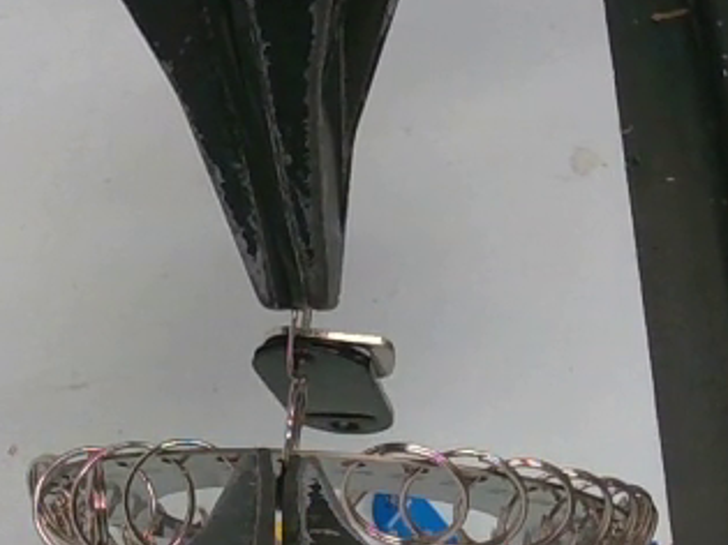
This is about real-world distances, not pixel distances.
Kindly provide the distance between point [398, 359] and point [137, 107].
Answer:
17.3 centimeters
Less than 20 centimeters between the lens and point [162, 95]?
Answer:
no
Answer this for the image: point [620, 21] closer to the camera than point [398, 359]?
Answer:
no
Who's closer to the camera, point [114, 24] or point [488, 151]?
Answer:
point [488, 151]
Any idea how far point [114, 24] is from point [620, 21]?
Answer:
23.1 centimeters
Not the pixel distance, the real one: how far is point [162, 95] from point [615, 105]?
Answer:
19.6 centimeters
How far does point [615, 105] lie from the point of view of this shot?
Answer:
38.2 centimeters
